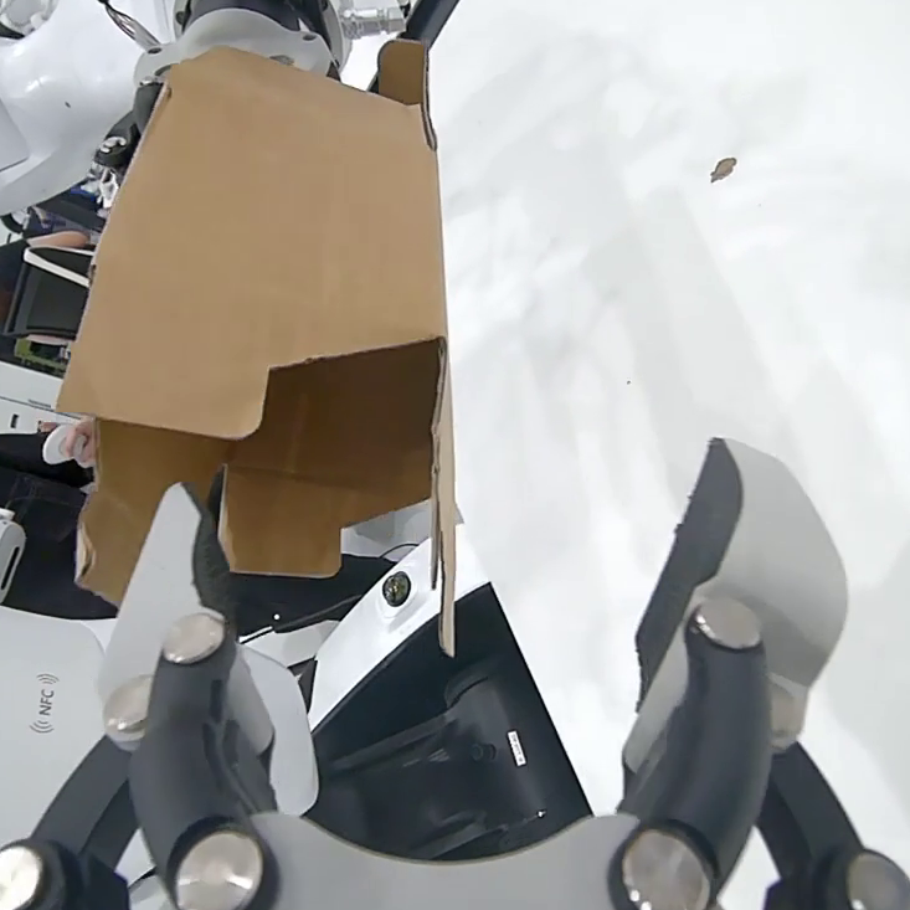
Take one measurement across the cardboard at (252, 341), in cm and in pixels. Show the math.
True size ≈ 15.9 cm
Endpoints: (240, 53), (262, 571)
Size in the image = sqrt((262 - 240)^2 + (571 - 53)^2) = 518 px
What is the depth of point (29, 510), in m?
0.892
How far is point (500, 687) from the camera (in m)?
0.744
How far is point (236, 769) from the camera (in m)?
0.069
